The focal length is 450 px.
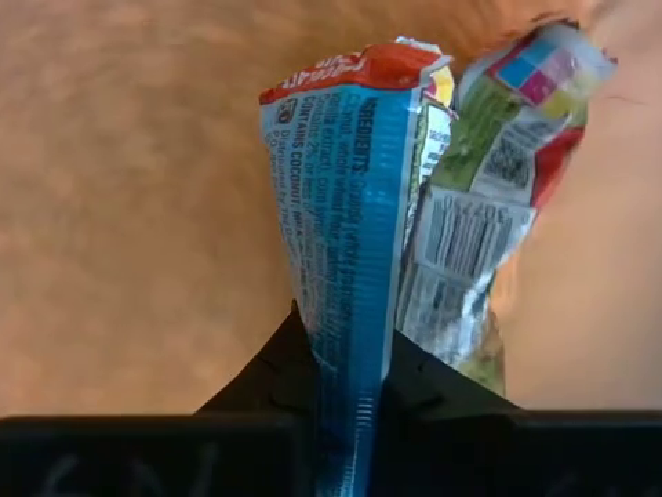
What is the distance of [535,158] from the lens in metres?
0.091

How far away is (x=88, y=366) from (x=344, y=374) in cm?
8.7

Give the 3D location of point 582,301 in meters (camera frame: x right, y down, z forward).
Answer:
(0.085, 0.018, 0.159)

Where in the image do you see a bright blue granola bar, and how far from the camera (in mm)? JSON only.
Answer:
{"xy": [355, 207], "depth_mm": 61}

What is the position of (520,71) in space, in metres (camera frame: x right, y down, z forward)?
(0.035, -0.032, 0.084)

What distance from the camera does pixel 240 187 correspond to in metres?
0.110

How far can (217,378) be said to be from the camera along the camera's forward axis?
0.132 m

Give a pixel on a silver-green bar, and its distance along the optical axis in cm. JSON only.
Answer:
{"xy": [484, 193], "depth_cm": 9.4}

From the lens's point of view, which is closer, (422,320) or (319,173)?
(319,173)

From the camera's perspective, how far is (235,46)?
0.097m

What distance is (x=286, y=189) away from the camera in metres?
0.070

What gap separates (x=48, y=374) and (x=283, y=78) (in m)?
0.100

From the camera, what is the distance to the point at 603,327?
0.548 ft

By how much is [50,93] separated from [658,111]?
0.158 m

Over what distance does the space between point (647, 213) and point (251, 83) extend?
0.427 feet

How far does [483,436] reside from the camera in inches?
1.63

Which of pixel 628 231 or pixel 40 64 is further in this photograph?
pixel 628 231

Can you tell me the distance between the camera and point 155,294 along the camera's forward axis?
0.116 meters

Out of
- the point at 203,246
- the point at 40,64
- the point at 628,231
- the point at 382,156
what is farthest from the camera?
the point at 628,231
